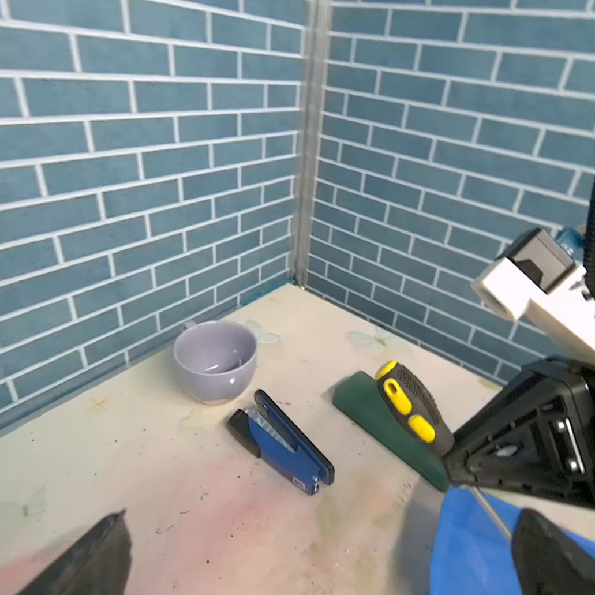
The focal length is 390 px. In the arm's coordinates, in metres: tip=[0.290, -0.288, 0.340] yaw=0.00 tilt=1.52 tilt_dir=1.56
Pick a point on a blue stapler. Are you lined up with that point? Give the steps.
Blue stapler: at (260, 426)
Spot straight below the gripper: below the picture
Gap right in the picture ≈ -0.036 m
Gap up in the picture ≈ 0.302 m
Picture right, in the arm's axes = (cos(yaw), sin(yaw)) = (cos(0.00), sin(0.00)) = (1.000, 0.000)
Picture up, in the arm's axes = (-sin(yaw), cos(yaw)) = (0.000, 1.000)
Move = gap right · picture right + gap up · picture up = -0.036 · (1.000, 0.000) + 0.302 · (0.000, 1.000) = (-0.036, 0.302) m
Target = tip + move = (0.290, -0.288) + (-0.036, 0.302) = (0.254, 0.014) m
Distance to move = √((-0.036)² + 0.302²) = 0.304 m
Lined up (within 0.02 m)? 0.304 ≥ 0.02, so no
